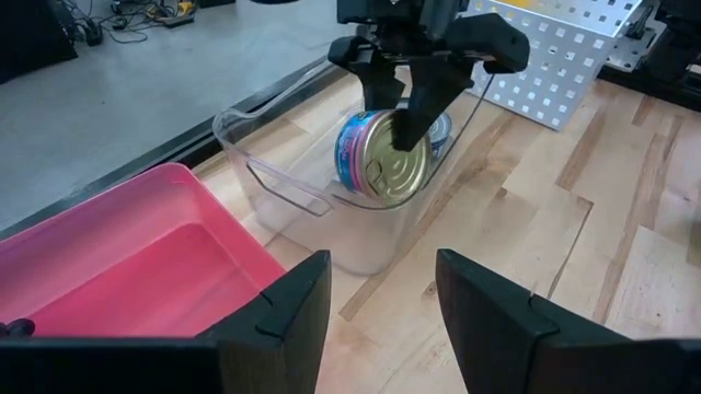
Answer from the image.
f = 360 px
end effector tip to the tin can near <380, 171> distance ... 7.1 in
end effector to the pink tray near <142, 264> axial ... 6.8 in
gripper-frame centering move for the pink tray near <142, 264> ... 7.7 in left; 4.0 in down
